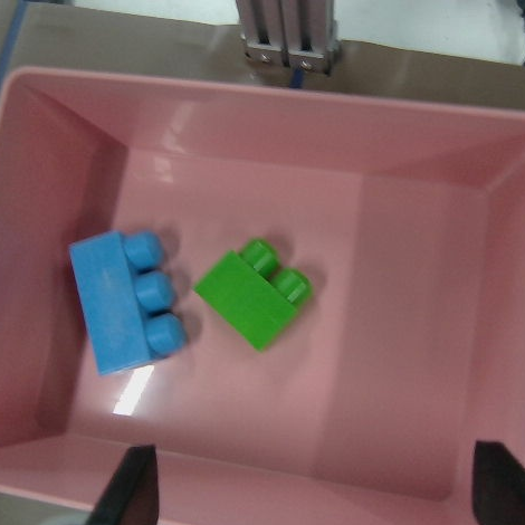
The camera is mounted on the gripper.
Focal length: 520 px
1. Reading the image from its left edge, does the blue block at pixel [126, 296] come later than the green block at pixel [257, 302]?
no
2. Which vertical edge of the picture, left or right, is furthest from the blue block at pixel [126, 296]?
right
